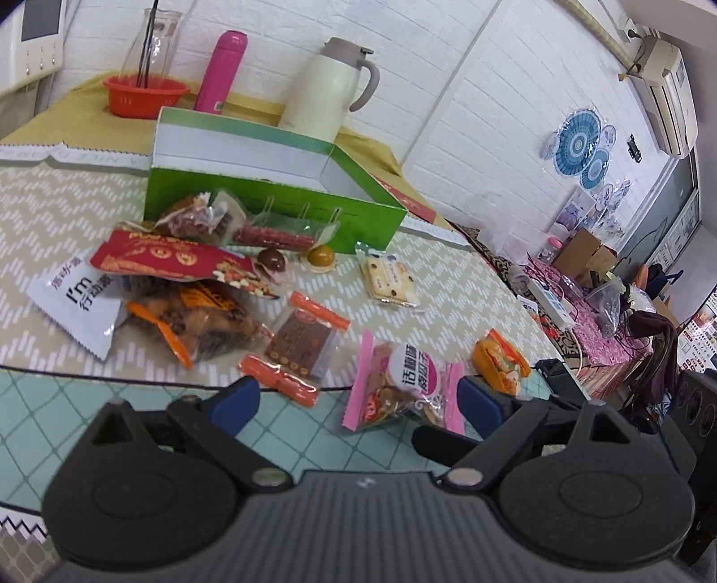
Let me know the depth of the spot at pixel (555, 233).
Answer: Somewhere near 1362 millimetres.
Not the pixel distance, the real one: how far is the spot at pixel (384, 443) from the spot at pixel (169, 355)?
Answer: ~149 millimetres
Work out how far the spot at pixel (151, 367) is from the camera's viewpoint.
Answer: It's roughly 164 millimetres from the lens.
How far does the spot at pixel (207, 330) sit from the spot at pixel (151, 367)?
Answer: About 46 millimetres apart.
Say how much deeper the spot at pixel (384, 443) sits than the spot at pixel (169, 355).
Answer: Just about 31 millimetres.
